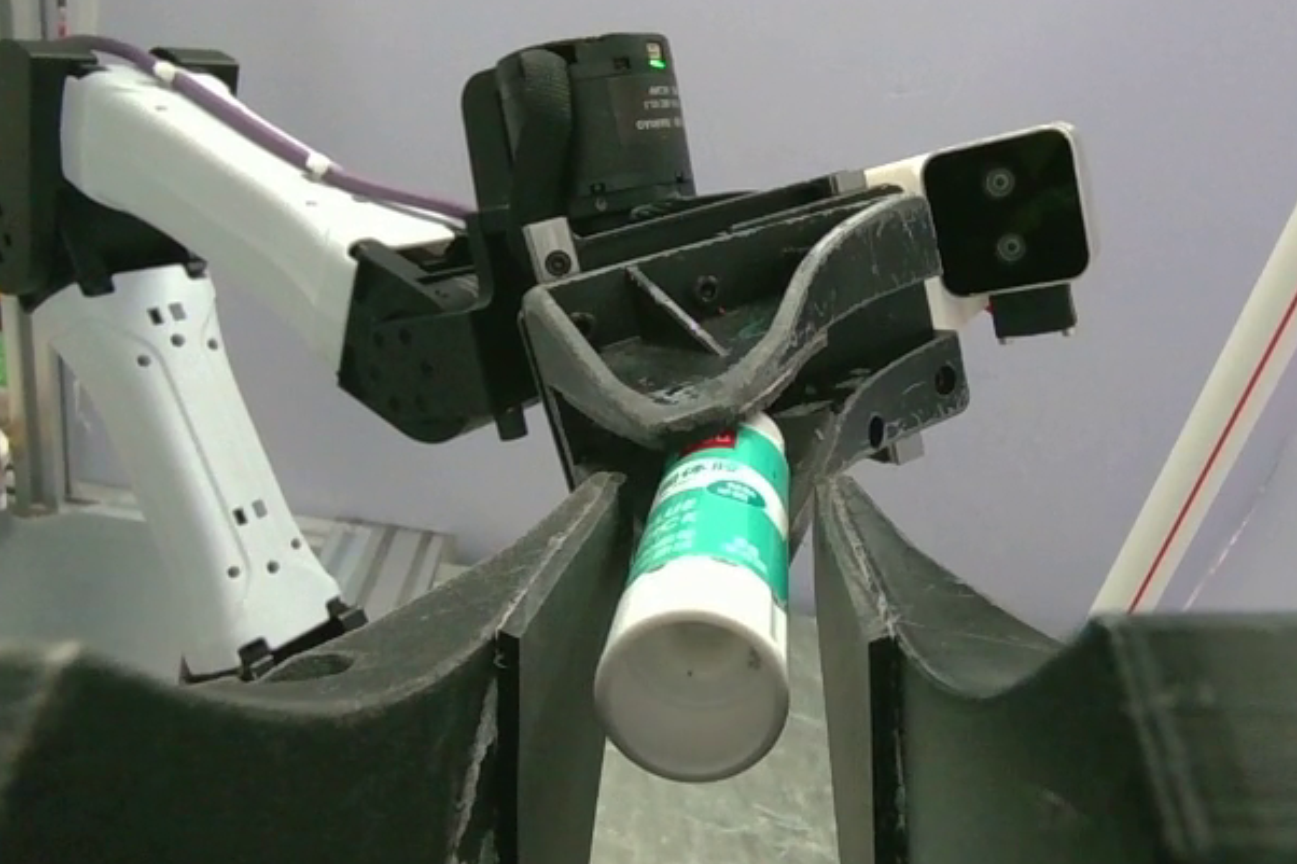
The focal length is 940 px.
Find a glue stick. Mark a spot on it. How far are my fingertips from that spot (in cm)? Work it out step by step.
Where the fingertips would meet: at (724, 497), depth ≈ 14.9 cm
Glue stick: at (688, 686), depth ≈ 10.3 cm
Forward = object depth - fingertip depth = 10.3 - 14.9 = -4.6 cm
Right of the fingertips ≈ -0.2 cm
Down from the fingertips ≈ 1.5 cm
Total distance = √(forward² + right² + down²) = √((-4.6)² + (-0.2)² + 1.5²) = 4.8 cm
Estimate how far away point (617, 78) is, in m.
0.277
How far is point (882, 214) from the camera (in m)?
0.219
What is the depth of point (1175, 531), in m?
0.422
